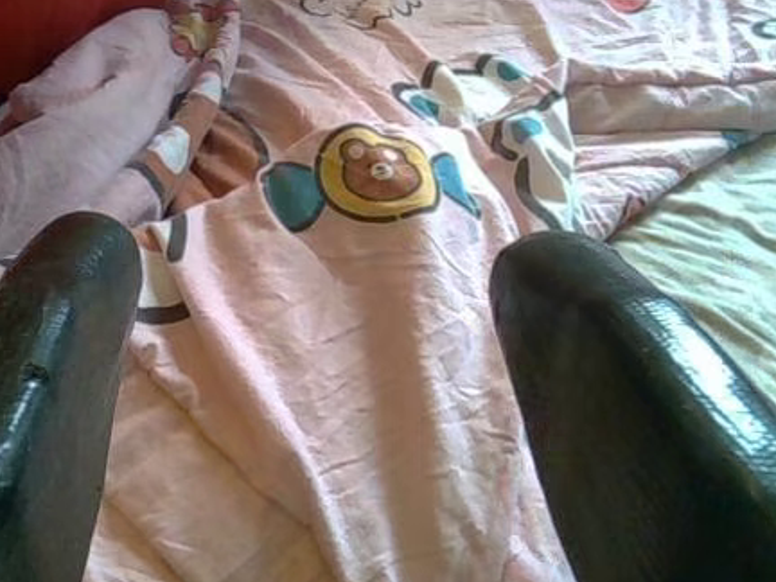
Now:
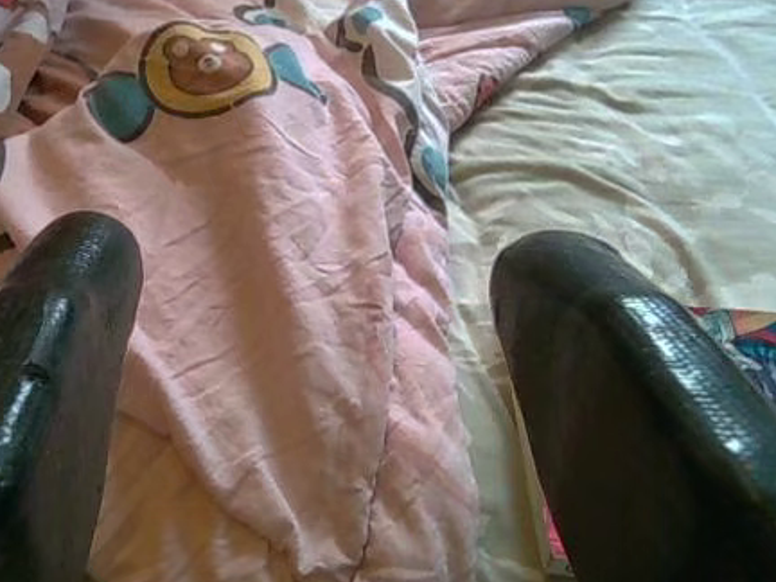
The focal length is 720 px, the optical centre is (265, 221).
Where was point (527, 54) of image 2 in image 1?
[677, 176]
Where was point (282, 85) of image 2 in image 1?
[445, 200]
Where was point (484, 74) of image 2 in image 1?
[631, 195]
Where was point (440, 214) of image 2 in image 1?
hidden
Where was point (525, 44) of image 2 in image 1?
[677, 165]
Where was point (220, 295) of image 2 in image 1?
[365, 398]
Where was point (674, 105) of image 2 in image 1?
out of view
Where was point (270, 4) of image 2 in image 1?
[426, 85]
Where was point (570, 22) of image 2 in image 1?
[726, 144]
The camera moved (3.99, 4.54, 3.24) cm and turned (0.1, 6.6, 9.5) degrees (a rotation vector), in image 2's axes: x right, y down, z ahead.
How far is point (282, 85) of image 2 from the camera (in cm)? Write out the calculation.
Same point in image 1: (445, 200)
Lens distortion: small
Without the rotation = (445, 200) rotated by (-0.1, -6.6, -9.5) degrees = (354, 180)
Disparity in y = 180 - 85 = 95 px
Pixels from centre = 180 - 221 = -41 px
Depth = (focal length * move down - pixels from centre * move ahead) / disparity = (720 * 4.54 - (-41) * 3.24) / 95 = (3268.8 - (-132.84)) / 95 = 3401.64 / 95 = 35.8 cm
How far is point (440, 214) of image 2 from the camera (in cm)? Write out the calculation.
Same point in image 1: hidden, so can't triangulate
Estimated depth ≈ 39.2 cm
